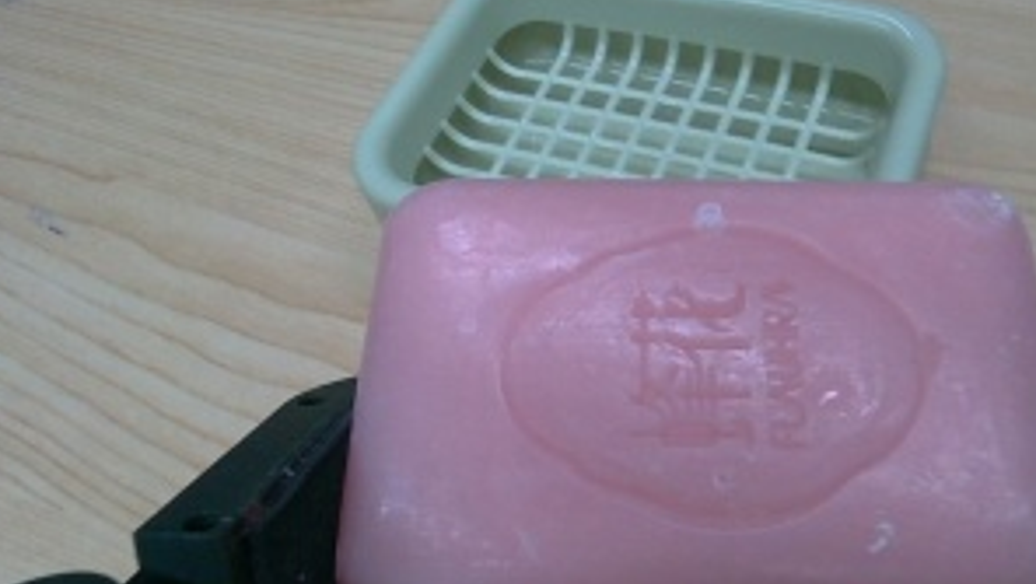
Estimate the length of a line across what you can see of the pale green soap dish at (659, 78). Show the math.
Real size: about 12.6 cm
Edges: (385, 97), (944, 60)
Size in pixels = sqrt((944 - 385)^2 + (97 - 60)^2) = 560 px
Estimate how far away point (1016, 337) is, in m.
0.075
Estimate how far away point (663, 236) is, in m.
0.078
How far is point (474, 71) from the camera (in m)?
0.197
